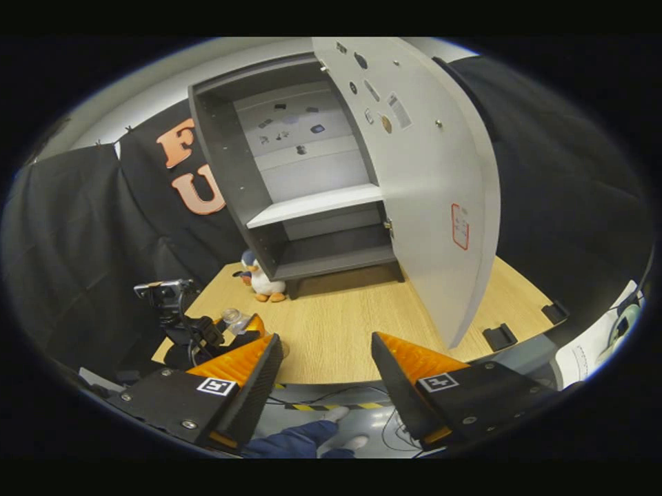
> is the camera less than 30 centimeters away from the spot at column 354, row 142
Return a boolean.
false
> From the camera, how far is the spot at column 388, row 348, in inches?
4.8
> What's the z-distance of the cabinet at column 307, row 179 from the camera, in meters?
0.878
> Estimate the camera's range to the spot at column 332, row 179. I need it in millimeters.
891
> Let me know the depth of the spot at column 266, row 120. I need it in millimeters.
723
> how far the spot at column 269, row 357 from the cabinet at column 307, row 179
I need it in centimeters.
86.4
